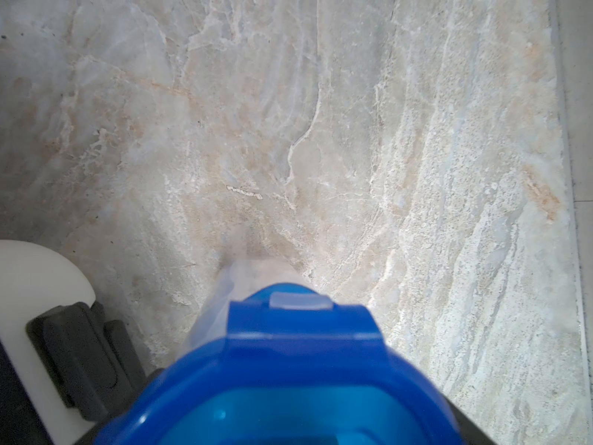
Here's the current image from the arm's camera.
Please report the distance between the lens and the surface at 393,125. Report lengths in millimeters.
211 millimeters.
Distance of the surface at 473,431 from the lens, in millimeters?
Estimated at 64 millimeters.
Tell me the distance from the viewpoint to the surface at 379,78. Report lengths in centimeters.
Somewhere near 20.7 centimeters.
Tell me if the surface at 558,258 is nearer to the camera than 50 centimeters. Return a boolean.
True
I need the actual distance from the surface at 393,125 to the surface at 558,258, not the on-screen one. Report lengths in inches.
Approximately 7.9 inches.
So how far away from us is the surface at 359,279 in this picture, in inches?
Its depth is about 8.4 inches.
